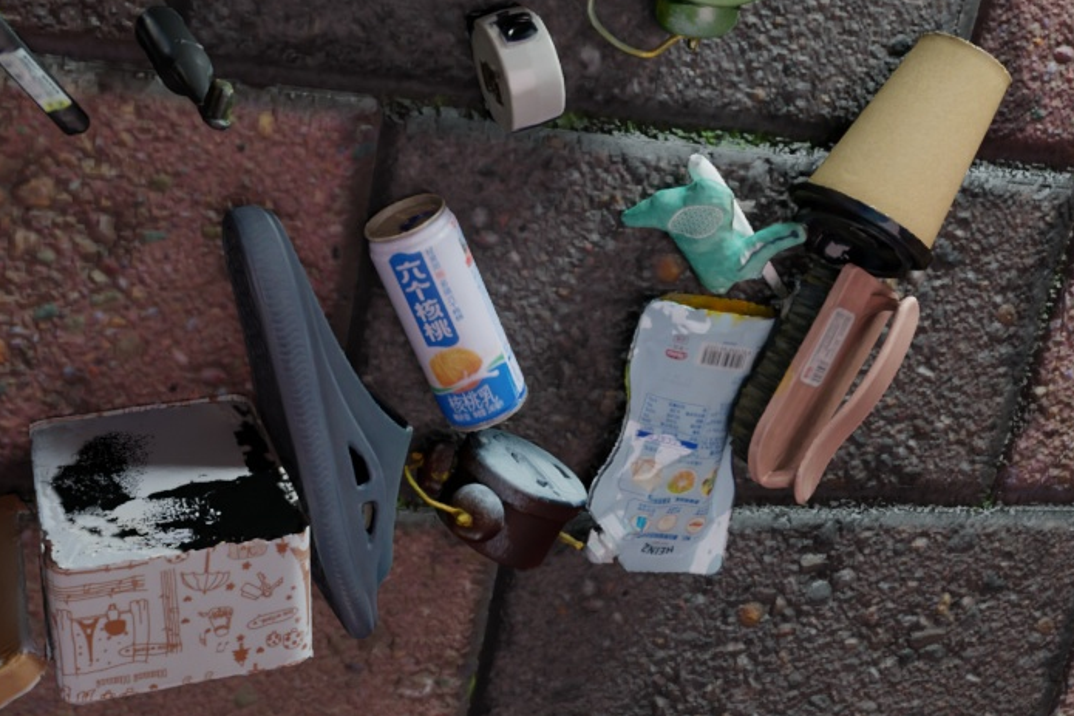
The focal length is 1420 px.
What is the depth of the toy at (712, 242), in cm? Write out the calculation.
Edges: (653, 192), (759, 277)
True size across the view ≈ 8.3 cm
Size in pixels = √((759 - 653)² + (277 - 192)²) = 136 px
Distance from the camera = focal length × true size / size in pixels = 1420 × 8.3 / 136 = 86.7 cm
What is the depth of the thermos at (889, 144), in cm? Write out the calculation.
Edges: (946, 33), (842, 264)
True size across the view ≈ 15.4 cm
Size in pixels = √((946 - 842)² + (264 - 33)²) = 253 px
Distance from the camera = focal length × true size / size in pixels = 1420 × 15.4 / 253 = 86.4 cm
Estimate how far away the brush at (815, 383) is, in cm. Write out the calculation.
Edges: (886, 282), (749, 479)
True size across the view ≈ 14.9 cm
Size in pixels = √((886 - 749)² + (479 - 282)²) = 240 px
Distance from the camera = focal length × true size / size in pixels = 1420 × 14.9 / 240 = 88.2 cm
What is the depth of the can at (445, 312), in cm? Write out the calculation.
Edges: (394, 201), (497, 425)
True size across the view ≈ 14.2 cm
Size in pixels = √((497 - 394)² + (425 - 201)²) = 247 px
Distance from the camera = focal length × true size / size in pixels = 1420 × 14.2 / 247 = 81.6 cm
